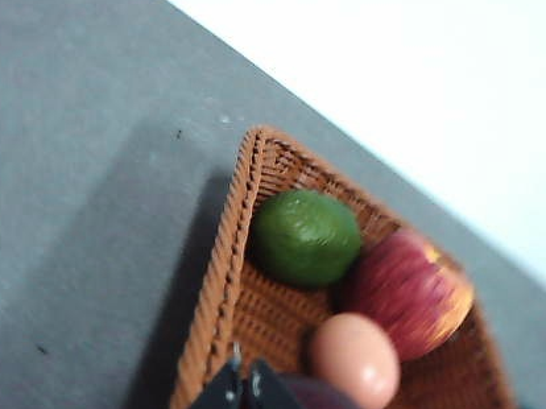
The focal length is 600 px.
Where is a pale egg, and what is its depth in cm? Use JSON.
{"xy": [352, 363], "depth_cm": 29.7}
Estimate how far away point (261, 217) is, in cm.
34.7
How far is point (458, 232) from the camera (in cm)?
73.9
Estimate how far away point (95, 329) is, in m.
0.27
